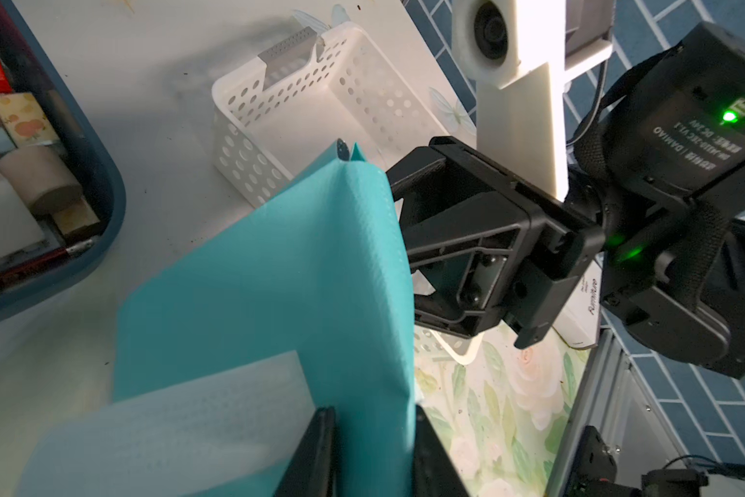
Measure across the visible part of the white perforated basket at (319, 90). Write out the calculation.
Physical size: about 22.5 cm
Edges: (219, 171), (395, 69)
Size in the image = sqrt((395 - 219)^2 + (171 - 69)^2) = 203 px
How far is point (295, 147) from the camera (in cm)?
36.1
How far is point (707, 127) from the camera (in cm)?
12.7
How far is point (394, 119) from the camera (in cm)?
41.1
